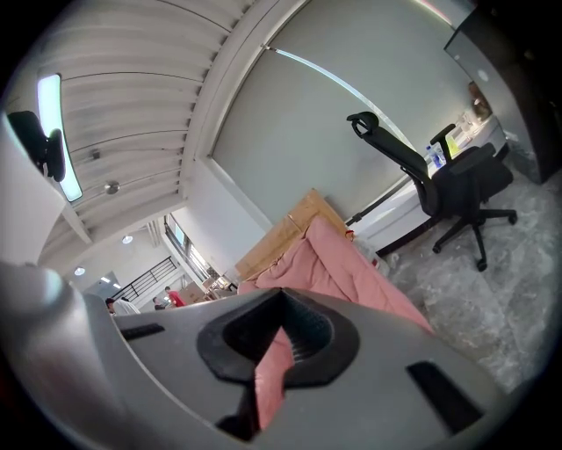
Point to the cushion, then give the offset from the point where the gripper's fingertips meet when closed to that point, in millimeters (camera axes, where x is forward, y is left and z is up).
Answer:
[342,264], offset (322, -217, -92)

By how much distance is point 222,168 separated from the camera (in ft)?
5.84

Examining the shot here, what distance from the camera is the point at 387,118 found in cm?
73.1

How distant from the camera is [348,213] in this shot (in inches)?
49.21

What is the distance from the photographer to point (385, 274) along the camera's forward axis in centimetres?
82.8

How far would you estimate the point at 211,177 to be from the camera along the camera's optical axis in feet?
5.57

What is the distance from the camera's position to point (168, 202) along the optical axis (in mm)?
1988

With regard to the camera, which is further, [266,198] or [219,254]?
[219,254]

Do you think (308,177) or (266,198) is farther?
(266,198)

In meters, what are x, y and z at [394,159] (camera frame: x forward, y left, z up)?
(0.473, -0.526, 0.294)

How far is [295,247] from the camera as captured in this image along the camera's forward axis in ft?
2.04

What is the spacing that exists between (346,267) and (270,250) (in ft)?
4.29

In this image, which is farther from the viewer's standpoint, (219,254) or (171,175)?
(219,254)

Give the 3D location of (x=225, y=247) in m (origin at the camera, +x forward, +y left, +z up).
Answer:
(2.255, 1.019, -0.446)

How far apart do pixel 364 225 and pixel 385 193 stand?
0.36m

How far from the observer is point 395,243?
3.129 ft

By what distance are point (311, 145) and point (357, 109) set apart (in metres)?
0.53

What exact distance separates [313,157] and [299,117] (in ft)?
1.37

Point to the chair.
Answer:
(456, 185)
